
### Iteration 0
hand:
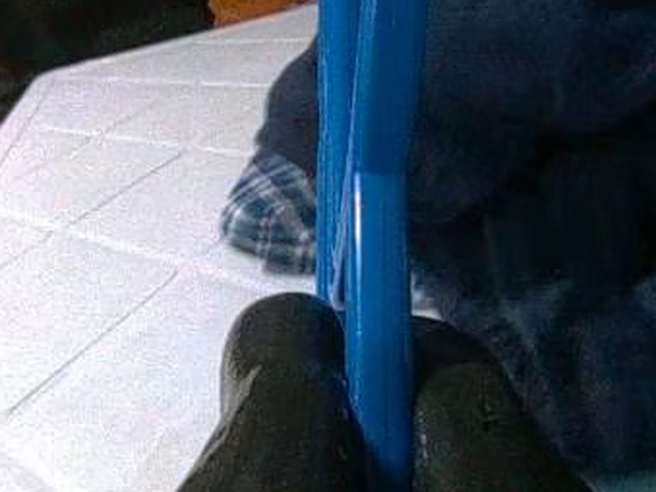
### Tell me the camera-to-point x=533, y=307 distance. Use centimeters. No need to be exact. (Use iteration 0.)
Estimated at 21 centimeters.

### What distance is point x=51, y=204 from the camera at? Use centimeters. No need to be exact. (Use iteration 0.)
Depth: 47 centimeters.


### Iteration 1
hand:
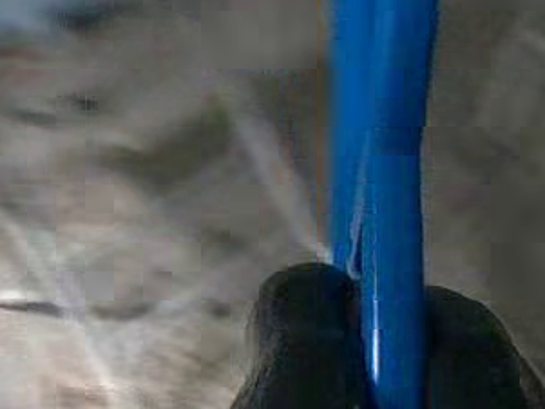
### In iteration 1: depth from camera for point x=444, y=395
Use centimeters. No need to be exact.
Maybe 6 centimeters.

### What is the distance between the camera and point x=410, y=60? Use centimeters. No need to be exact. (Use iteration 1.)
Estimated at 7 centimeters.

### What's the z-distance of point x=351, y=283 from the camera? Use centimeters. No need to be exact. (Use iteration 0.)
It's roughly 8 centimeters from the lens.

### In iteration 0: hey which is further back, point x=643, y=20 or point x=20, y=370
Point x=20, y=370 is deeper.

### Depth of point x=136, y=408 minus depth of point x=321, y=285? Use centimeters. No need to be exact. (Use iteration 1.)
Point x=136, y=408 sits 94 centimeters further back.

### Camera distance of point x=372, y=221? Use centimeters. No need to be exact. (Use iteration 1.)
The depth is 7 centimeters.

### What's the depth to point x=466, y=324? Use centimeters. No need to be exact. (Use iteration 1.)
It's about 7 centimeters away.

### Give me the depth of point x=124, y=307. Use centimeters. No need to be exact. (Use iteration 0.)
I'd estimate 34 centimeters.

